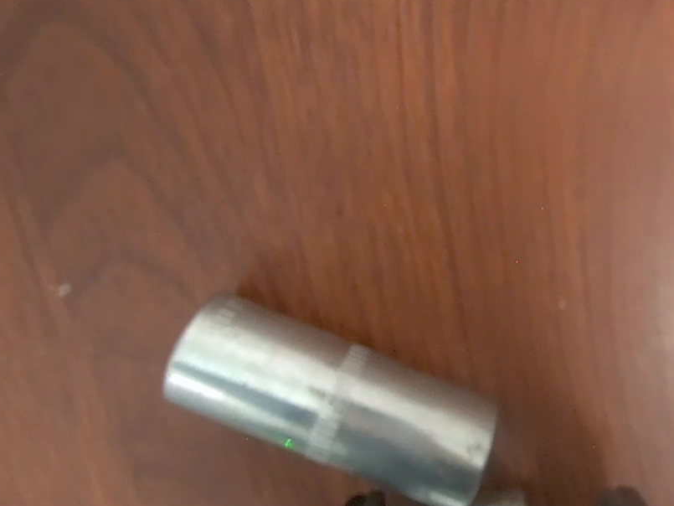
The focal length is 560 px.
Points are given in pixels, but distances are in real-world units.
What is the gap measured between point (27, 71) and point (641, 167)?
96 millimetres

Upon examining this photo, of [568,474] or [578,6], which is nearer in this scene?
[578,6]

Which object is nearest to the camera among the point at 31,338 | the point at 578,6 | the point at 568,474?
the point at 578,6

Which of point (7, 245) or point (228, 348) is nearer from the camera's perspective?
point (228, 348)

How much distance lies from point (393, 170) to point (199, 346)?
3.7 cm

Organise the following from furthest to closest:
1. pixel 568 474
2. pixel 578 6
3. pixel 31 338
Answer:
pixel 31 338
pixel 568 474
pixel 578 6

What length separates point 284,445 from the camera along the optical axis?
9.3 centimetres

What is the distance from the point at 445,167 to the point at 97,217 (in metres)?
0.058

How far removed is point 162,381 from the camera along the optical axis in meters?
0.115

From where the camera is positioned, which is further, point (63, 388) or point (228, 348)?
point (63, 388)

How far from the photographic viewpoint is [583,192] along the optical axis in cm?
8.1

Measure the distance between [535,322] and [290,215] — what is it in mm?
43

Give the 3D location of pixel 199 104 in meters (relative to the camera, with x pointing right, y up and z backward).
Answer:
(-0.020, 0.022, -0.095)

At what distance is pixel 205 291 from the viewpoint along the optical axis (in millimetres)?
106

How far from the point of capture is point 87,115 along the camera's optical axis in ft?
0.333

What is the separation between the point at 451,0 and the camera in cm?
7.8

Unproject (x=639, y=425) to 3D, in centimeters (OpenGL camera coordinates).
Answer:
(5.2, -2.9, -9.1)

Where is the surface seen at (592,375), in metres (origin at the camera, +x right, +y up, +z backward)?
(0.043, -0.020, -0.090)

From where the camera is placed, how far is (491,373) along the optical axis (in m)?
0.095

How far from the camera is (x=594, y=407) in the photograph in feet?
0.303

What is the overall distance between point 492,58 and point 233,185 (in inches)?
1.80

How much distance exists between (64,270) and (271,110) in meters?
0.045

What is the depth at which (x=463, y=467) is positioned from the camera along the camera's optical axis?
0.086 m
